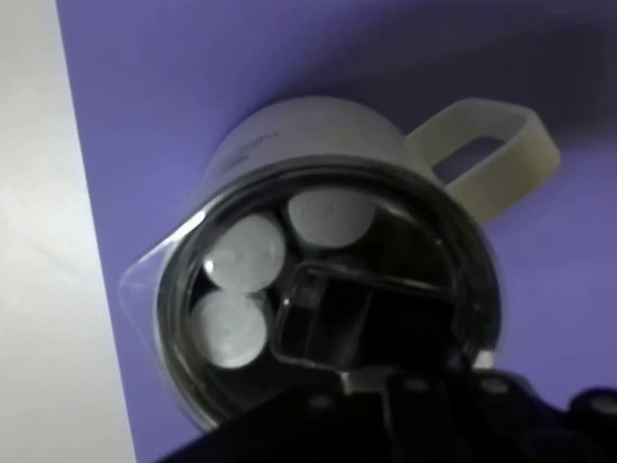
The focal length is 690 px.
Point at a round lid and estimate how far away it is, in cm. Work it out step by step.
Location: (246, 255)
Edges: (222, 288), (275, 222)
Size in pixels = √((275 − 222)² + (288 − 222)²) = 85 px
Real size ≈ 2.2 cm
Distance from the camera = focal length × real size / size in pixels = 690 × 2.2 / 85 = 17.9 cm
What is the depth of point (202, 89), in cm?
24.2
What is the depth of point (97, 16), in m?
0.232
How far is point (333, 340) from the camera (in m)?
0.177
